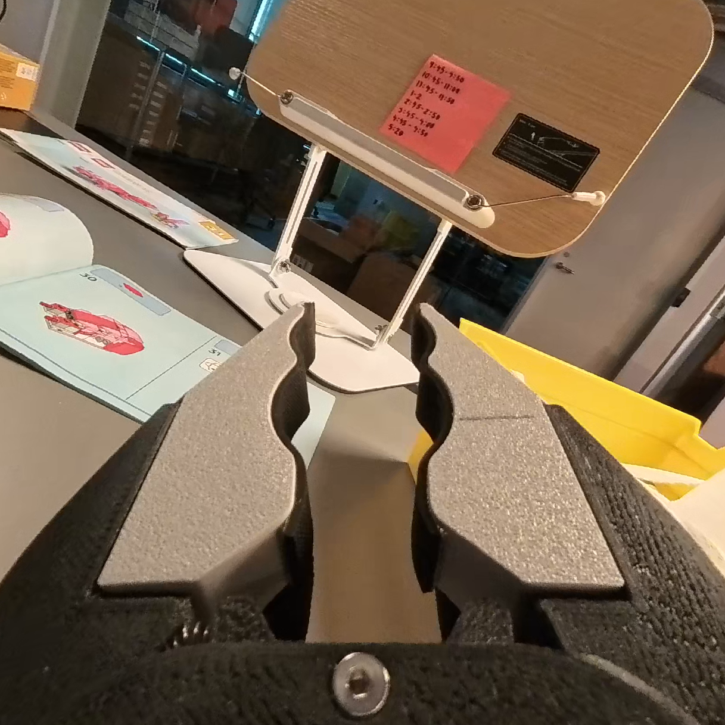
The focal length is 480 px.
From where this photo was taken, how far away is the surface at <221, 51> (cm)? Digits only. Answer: 382.2
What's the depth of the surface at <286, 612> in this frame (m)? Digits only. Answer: 0.181
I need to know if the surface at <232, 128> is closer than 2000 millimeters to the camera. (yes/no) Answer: no
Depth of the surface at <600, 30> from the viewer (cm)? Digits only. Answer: 36.6
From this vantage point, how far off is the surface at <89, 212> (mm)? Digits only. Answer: 427
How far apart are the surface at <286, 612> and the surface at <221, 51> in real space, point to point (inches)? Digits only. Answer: 181.8
